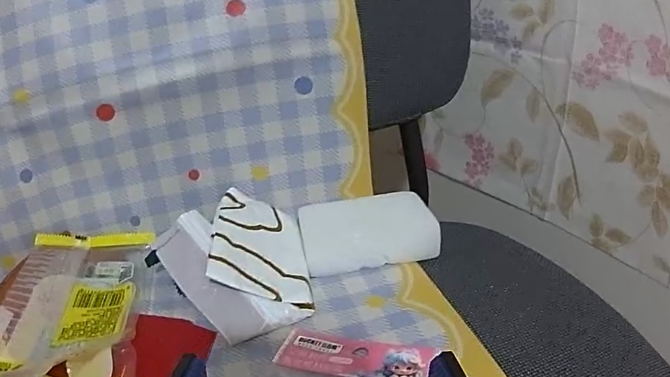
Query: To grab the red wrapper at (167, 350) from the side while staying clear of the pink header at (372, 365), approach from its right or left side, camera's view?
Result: left
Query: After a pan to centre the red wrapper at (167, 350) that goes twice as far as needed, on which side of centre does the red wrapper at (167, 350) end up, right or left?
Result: right
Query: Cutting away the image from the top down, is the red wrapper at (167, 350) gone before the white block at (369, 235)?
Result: no
